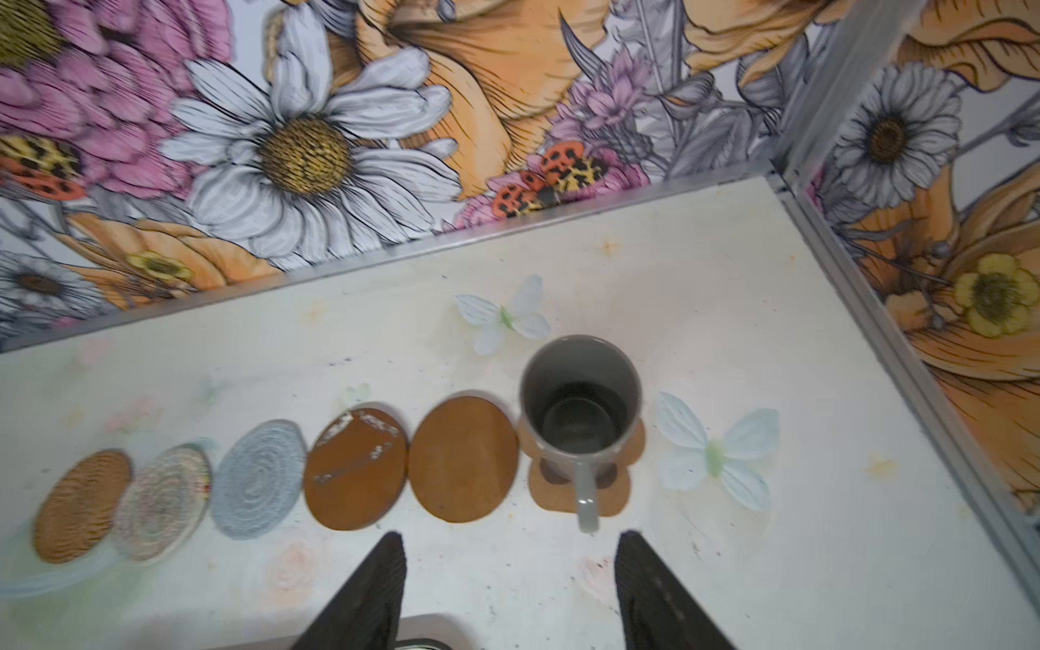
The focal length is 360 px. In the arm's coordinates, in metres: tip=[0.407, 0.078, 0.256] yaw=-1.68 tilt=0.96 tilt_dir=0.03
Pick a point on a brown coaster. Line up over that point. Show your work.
Brown coaster: pixel (463, 456)
Where the gripper would land: (560, 547)
Gap right in the image ≈ -0.086 m
Gap up in the image ≈ 0.072 m
Image right, in the arm's axes = (cos(yaw), sin(yaw)) = (cos(-1.68), sin(-1.68)) = (-0.109, -0.994)
Image up, in the arm's axes = (-sin(yaw), cos(yaw)) = (0.994, -0.109)
Move = gap right · image right + gap up · image up = -0.086 · (-0.109, -0.994) + 0.072 · (0.994, -0.109) = (0.081, 0.078) m
Goal = tip + move = (0.407, 0.078) + (0.081, 0.078) = (0.488, 0.156) m
Length of the move = √(0.081² + 0.078²) = 0.112 m
Lined up already (within 0.02 m)? 0.112 ≥ 0.02, so no
